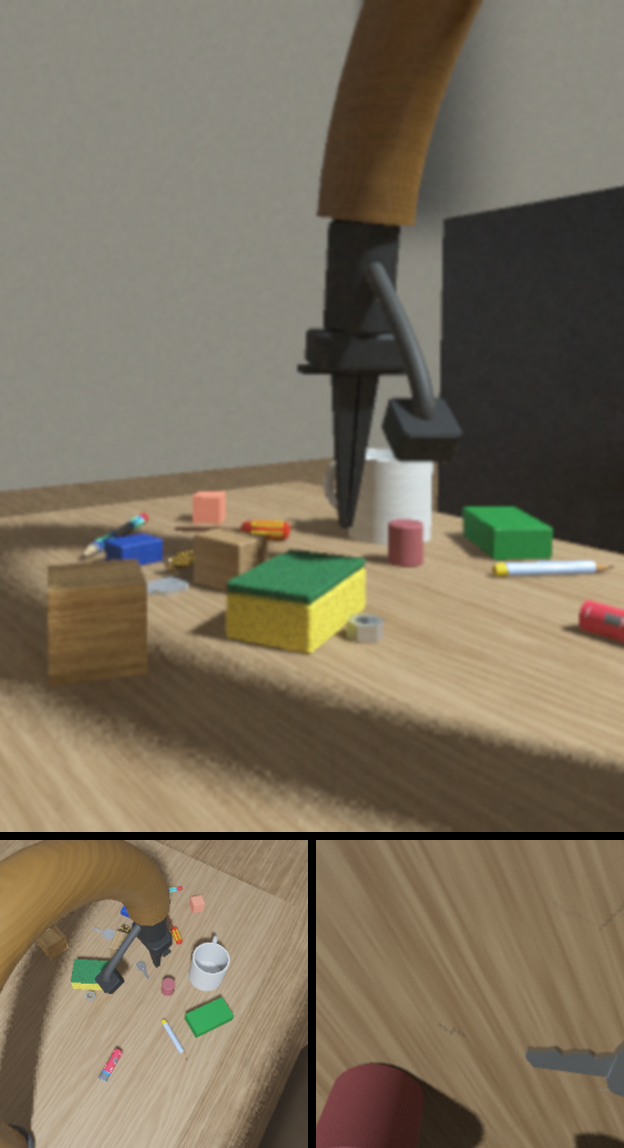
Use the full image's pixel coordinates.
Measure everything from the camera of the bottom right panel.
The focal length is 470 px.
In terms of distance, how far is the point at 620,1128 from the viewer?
154 millimetres

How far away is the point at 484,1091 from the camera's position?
14.8 cm

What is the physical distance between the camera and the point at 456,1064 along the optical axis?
142mm

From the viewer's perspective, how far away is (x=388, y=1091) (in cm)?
13.4

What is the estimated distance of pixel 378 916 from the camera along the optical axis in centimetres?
11.8

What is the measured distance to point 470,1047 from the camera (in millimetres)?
139

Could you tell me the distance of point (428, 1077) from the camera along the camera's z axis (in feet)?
0.478

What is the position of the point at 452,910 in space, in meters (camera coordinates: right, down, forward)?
(-0.004, -0.020, 0.116)

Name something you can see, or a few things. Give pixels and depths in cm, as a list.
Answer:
- cylinder [363, 1142]: 11.8 cm
- key [620, 1066]: 13.6 cm

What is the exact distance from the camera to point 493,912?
11.5cm
